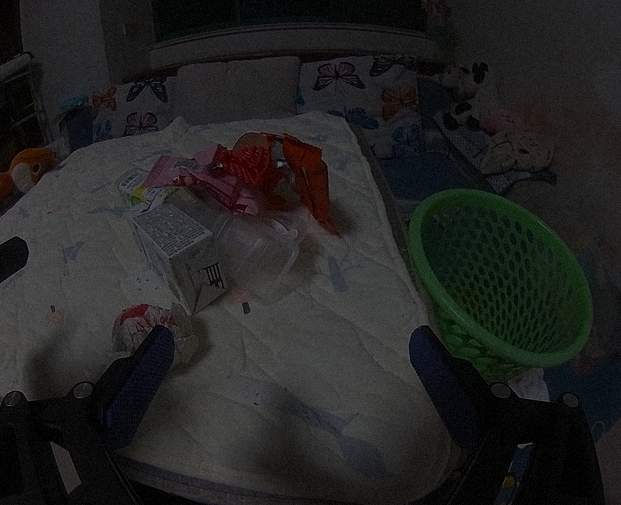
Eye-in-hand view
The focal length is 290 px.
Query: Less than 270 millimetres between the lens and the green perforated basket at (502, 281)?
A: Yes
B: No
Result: B
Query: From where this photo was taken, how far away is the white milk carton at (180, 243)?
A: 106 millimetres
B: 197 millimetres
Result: B
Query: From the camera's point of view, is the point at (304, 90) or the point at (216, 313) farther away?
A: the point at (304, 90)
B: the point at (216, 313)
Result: A
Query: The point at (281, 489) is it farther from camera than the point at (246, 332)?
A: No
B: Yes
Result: A
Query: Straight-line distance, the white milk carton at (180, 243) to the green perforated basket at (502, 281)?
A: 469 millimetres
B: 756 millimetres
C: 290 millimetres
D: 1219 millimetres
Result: A
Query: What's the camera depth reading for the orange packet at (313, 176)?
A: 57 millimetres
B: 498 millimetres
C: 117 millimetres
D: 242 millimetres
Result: D
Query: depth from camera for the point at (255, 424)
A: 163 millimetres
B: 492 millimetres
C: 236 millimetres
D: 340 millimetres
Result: A
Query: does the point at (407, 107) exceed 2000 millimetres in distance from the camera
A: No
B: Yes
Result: A
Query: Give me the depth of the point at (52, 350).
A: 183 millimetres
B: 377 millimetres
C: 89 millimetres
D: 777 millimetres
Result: A
